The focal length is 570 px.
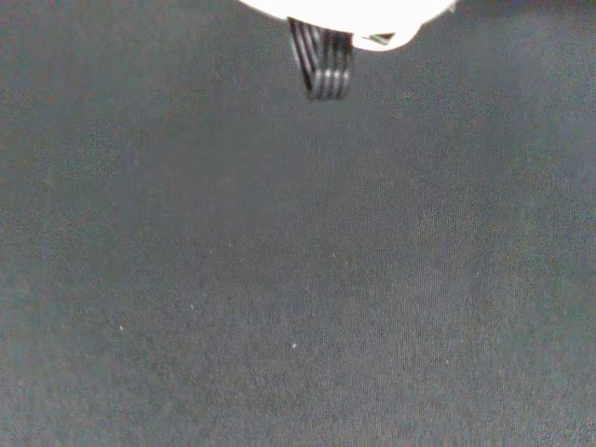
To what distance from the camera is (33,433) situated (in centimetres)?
23.0

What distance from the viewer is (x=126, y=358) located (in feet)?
0.752

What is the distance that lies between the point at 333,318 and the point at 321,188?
52 millimetres

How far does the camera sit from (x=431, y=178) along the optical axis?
22.4 cm

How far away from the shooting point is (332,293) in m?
0.224

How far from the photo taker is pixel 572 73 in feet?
0.730

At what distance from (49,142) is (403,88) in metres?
0.147

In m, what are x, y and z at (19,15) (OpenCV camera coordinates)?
(-0.119, -0.089, 0.243)

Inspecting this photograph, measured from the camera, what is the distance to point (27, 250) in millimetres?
236

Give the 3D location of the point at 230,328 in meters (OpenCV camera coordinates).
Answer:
(-0.028, 0.041, 0.227)

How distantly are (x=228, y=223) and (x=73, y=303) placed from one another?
0.071 m

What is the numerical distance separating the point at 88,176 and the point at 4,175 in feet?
0.118

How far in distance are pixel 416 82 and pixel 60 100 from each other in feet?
0.480

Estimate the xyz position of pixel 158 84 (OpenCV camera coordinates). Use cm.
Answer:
(-5.9, -5.8, 23.6)

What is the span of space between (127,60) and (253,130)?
0.200ft

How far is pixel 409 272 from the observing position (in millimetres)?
222

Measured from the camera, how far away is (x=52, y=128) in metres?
0.239

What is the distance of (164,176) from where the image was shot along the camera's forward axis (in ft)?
0.765
